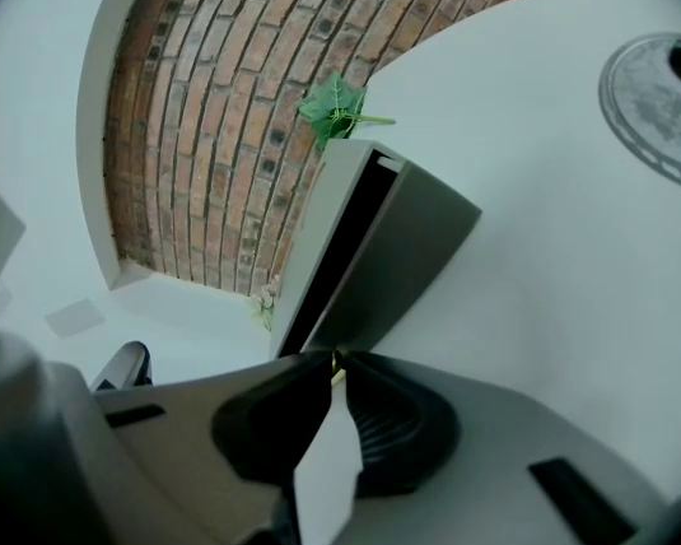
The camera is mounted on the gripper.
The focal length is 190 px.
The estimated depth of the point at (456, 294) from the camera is 0.08 meters.
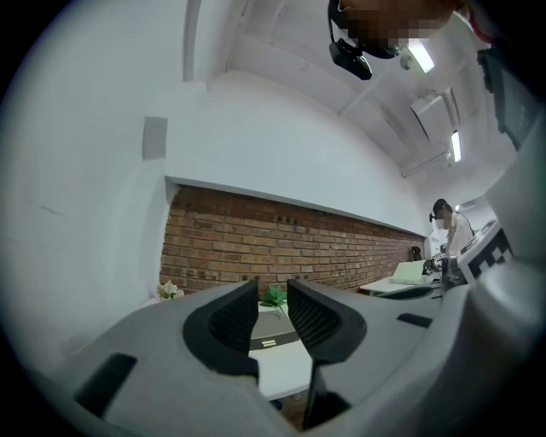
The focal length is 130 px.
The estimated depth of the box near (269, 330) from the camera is 0.34 meters.
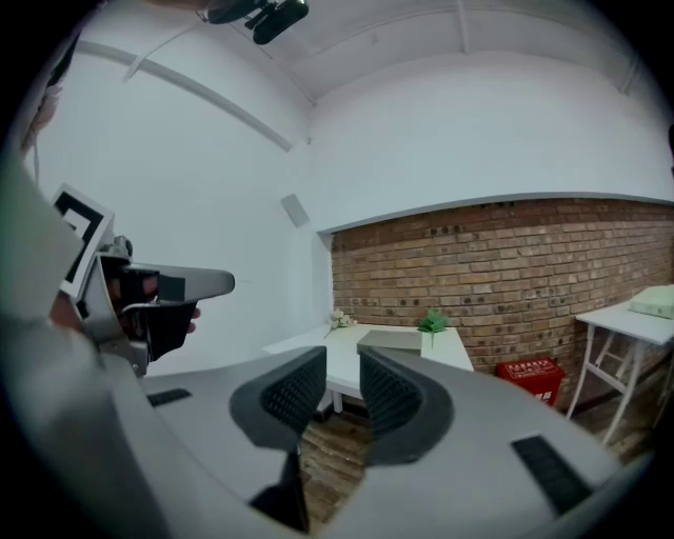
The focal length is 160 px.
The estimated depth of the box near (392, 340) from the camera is 0.57 meters.
